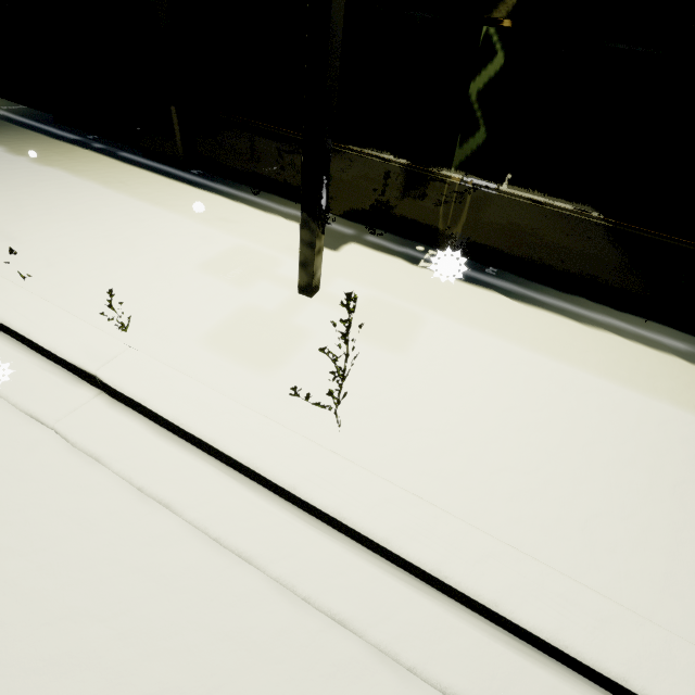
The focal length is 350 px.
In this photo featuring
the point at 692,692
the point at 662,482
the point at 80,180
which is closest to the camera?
the point at 692,692

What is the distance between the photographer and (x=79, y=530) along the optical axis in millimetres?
2125

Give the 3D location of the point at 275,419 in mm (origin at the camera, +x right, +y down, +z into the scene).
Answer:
(-531, 531, 2557)

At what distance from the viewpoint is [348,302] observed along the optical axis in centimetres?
193

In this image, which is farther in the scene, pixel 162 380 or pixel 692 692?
pixel 162 380

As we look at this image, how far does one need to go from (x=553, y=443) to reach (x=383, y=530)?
157 cm

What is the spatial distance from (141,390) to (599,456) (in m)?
3.52

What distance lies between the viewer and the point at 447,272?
1.29 meters

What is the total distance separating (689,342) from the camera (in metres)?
4.03

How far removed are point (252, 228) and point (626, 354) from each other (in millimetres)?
4661

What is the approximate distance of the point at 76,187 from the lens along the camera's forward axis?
4.95 metres

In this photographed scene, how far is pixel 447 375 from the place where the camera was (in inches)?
123

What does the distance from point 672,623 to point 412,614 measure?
144 centimetres

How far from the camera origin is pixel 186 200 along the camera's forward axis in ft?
16.6

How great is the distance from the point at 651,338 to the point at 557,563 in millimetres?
3246

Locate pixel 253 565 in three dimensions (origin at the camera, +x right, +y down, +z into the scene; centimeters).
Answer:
(-56, 129, 206)

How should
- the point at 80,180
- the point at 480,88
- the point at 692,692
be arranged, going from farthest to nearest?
the point at 80,180, the point at 480,88, the point at 692,692

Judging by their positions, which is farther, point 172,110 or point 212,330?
point 172,110

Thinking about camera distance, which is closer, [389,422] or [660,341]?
[389,422]

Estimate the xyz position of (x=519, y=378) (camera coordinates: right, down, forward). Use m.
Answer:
(1.59, 0.29, 3.21)

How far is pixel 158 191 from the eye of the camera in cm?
518

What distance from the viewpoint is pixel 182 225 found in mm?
4508

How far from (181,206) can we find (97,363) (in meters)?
3.07
